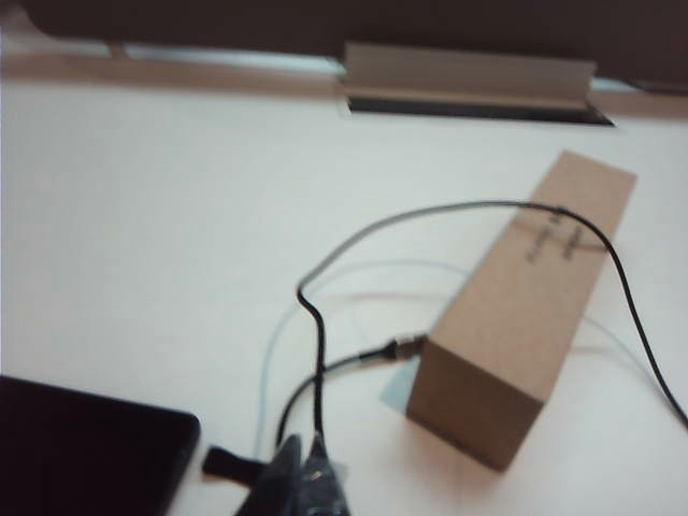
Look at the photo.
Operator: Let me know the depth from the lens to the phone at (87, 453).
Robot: approx. 25.4cm
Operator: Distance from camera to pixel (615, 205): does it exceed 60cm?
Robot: no
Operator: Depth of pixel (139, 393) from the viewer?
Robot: approx. 29.7cm
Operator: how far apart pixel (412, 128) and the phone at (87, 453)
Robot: approx. 50.4cm
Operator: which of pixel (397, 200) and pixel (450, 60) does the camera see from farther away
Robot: pixel (450, 60)
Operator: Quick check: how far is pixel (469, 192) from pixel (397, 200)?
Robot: approx. 8.1cm
